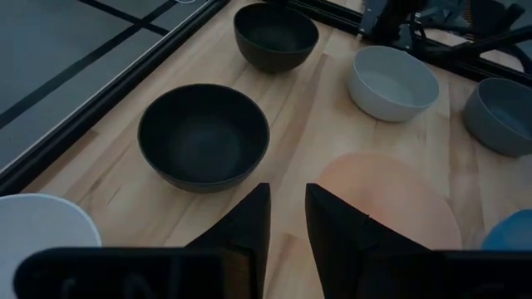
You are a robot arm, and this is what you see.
Which direction, left or right, would a camera pan that heads toward the grey bowl at (x=486, y=113)?
A. left B. right
B. right
To slip past the grey bowl at (x=486, y=113) without contact, should the gripper travel along the left or right part of the frame?
A. left B. right
A. left
